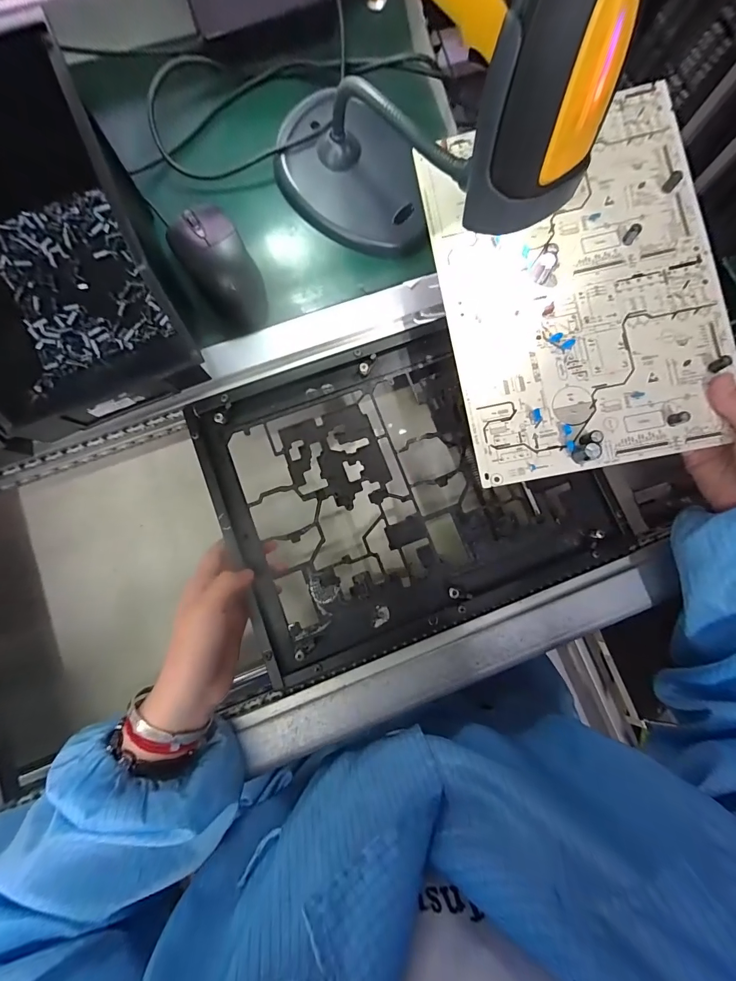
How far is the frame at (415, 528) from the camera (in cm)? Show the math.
Endpoints: (253, 617), (633, 491)
Real size ≈ 36.9 cm
Size in the image = √((633 - 253)² + (617 - 491)²) = 400 px
Focal length ≈ 380 px
Distance from the camera = focal length × real size / size in the image = 380 × 36.9 / 400 = 35.1 cm
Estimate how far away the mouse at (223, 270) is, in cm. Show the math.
Endpoints: (184, 210), (264, 327)
Real size ≈ 12.8 cm
Size in the image = √((264 - 184)² + (327 - 210)²) = 142 px
Distance from the camera = focal length × real size / size in the image = 380 × 12.8 / 142 = 34.3 cm
